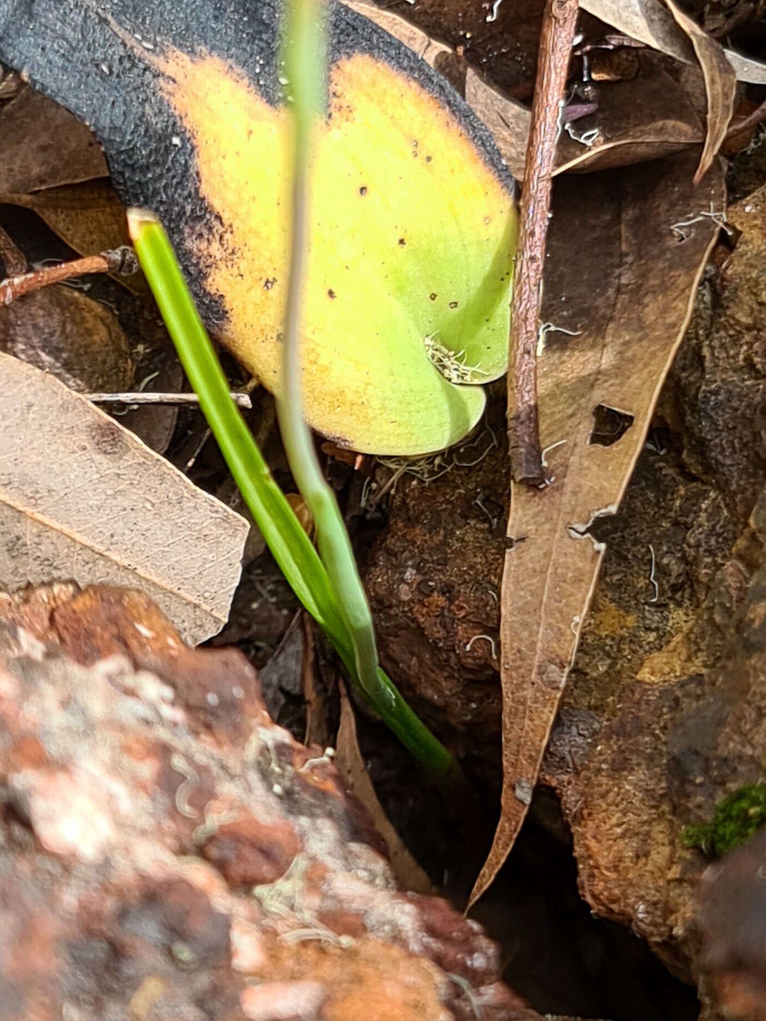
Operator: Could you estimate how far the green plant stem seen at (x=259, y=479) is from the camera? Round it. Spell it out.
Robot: twelve centimetres
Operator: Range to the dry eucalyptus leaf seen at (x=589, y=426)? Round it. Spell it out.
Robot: thirteen centimetres
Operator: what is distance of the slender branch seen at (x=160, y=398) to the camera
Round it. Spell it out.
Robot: thirteen centimetres
